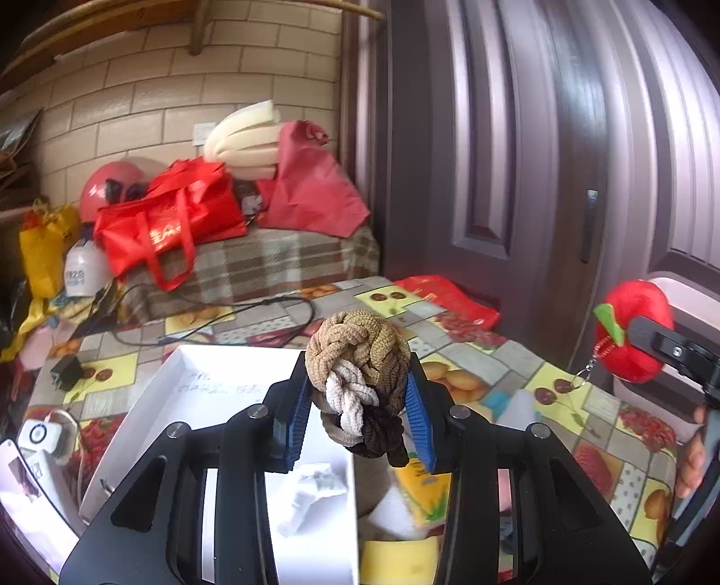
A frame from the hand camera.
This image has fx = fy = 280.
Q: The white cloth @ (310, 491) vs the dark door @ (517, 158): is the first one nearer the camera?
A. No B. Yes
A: B. Yes
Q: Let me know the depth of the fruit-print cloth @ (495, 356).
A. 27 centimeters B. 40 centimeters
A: B. 40 centimeters
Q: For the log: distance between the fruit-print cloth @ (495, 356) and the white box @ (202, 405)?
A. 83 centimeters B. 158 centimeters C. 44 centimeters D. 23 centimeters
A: C. 44 centimeters
